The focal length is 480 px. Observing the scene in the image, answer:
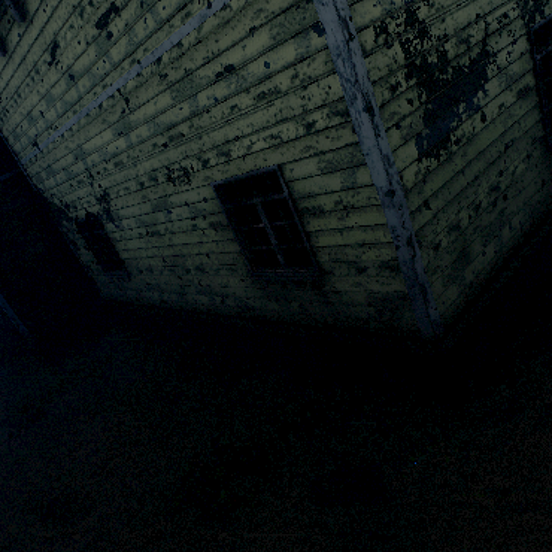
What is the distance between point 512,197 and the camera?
21.3ft

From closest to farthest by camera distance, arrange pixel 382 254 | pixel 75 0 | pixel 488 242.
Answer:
pixel 382 254 < pixel 488 242 < pixel 75 0

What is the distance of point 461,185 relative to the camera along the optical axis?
5.71 meters

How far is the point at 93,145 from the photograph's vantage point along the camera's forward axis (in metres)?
8.55

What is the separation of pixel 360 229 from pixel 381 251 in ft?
1.09

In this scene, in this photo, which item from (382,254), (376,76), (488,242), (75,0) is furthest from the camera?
(75,0)

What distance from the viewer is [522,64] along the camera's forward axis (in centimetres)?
653

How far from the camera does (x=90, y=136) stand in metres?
8.43

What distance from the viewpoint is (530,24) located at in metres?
6.60

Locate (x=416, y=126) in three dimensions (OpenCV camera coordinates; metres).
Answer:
(1.38, -1.46, 5.13)

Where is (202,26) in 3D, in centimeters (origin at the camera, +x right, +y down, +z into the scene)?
(-81, -262, 540)

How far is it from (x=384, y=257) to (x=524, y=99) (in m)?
3.05

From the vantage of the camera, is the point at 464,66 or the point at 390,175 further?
the point at 464,66

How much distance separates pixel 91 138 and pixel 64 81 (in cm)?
93

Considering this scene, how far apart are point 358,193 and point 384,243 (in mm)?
605

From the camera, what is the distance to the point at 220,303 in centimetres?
851

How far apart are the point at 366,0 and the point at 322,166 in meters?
1.45

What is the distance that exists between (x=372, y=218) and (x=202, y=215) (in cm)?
305

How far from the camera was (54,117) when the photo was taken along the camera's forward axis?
354 inches

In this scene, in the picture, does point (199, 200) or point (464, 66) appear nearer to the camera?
point (464, 66)

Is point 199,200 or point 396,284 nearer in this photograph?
point 396,284

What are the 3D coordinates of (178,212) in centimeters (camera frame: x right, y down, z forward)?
(-161, -99, 781)

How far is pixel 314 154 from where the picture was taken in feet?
17.3
